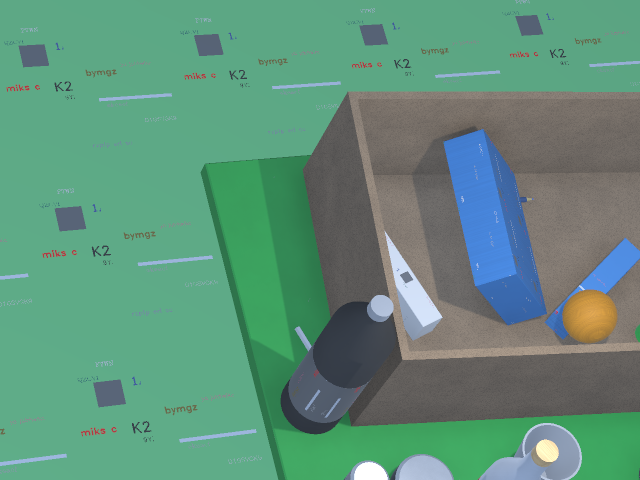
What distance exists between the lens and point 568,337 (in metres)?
3.180

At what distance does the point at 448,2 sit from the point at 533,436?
1.618 m

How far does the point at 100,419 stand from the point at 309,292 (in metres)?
0.834

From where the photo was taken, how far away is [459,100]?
3.053m

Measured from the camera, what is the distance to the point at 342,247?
9.951 ft

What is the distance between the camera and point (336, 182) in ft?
10.009

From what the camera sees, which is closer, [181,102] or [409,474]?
[409,474]

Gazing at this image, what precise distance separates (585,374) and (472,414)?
172 mm

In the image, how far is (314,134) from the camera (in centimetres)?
420.9

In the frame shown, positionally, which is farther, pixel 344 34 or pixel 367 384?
pixel 344 34

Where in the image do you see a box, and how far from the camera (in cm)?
(494,228), 303.4 cm

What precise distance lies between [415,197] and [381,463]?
427mm

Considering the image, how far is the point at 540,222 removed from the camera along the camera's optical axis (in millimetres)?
3260

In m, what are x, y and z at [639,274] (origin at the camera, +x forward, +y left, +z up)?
(3.268, -0.472, -0.051)

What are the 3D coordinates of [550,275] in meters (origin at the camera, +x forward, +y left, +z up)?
(3.221, -0.336, -0.052)

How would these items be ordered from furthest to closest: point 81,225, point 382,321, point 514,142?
point 81,225
point 514,142
point 382,321

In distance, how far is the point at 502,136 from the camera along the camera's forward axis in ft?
10.408

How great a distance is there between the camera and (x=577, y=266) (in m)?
3.242
